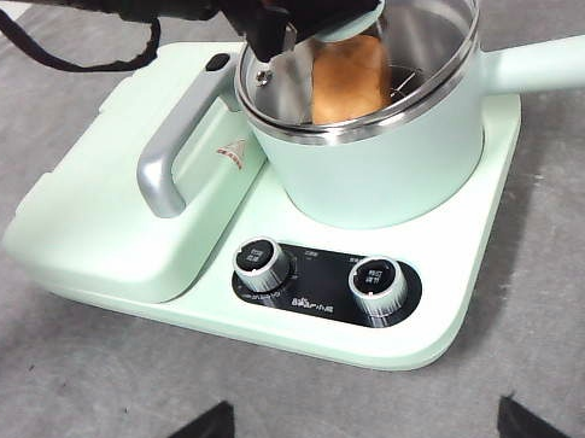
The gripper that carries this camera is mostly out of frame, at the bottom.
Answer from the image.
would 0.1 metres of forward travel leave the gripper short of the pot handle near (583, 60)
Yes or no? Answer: Yes
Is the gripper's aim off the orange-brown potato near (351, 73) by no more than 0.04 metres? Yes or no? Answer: No
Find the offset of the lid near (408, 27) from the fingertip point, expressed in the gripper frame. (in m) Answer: 0.031 right / 0.104 up / 0.313 forward
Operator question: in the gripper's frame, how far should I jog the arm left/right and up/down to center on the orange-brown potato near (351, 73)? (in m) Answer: 0.008 left / 0.074 up
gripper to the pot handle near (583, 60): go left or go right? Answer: right
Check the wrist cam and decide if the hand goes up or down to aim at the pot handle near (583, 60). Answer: up
